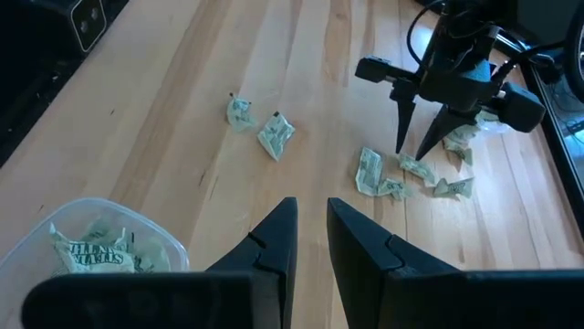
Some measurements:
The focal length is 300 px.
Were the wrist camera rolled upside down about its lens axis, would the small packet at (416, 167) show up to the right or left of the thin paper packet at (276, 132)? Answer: Left.
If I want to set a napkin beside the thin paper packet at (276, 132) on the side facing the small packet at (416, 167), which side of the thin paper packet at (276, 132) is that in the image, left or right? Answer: Right.
